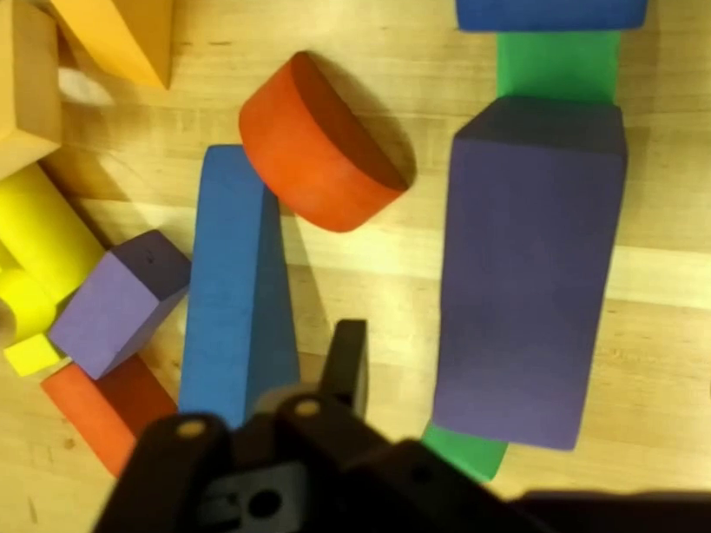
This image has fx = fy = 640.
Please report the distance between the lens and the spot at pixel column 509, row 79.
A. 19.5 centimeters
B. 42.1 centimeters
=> A.
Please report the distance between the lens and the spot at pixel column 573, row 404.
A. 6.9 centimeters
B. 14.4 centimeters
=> B.
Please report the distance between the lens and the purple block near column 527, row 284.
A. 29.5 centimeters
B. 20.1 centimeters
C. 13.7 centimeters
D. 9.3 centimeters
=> C.
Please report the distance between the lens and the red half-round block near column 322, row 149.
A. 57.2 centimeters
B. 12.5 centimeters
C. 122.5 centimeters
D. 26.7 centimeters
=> D.
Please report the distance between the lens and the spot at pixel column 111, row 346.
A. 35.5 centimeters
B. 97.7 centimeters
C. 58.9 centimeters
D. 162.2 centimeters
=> A.
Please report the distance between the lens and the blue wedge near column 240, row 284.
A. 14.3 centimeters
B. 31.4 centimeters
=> B.
